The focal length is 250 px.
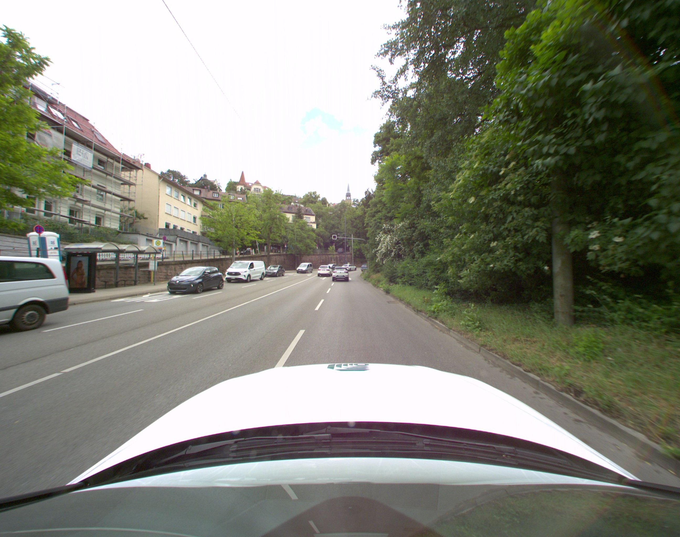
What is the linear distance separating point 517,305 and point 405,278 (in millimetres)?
8286

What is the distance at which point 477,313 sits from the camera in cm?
553

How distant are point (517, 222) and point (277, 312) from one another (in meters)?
7.32

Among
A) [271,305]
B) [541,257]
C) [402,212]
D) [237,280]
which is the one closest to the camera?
[541,257]

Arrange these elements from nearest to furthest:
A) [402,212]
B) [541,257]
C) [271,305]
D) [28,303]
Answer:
[541,257] < [28,303] < [271,305] < [402,212]

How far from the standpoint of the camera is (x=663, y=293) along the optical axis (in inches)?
130

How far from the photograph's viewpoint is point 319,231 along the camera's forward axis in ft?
258

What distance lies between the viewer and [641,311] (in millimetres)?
3455

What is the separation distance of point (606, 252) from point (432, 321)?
4097mm

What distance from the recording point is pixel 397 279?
1731 centimetres

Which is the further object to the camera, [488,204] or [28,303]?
[28,303]

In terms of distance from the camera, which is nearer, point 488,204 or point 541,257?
point 541,257

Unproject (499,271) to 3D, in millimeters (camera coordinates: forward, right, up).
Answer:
(5289, 3209, -95)

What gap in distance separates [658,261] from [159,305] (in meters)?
13.7

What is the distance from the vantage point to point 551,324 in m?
4.63

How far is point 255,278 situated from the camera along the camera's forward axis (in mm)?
24724

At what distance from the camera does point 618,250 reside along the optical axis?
3.39 metres

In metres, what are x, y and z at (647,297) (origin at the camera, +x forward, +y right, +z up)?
(3.97, 4.73, -0.48)

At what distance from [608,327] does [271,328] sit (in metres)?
6.43

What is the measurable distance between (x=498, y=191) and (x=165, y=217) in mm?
46066

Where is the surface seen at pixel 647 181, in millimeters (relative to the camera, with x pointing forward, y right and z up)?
(2916, 3468, 968)

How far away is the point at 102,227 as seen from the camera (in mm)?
27198
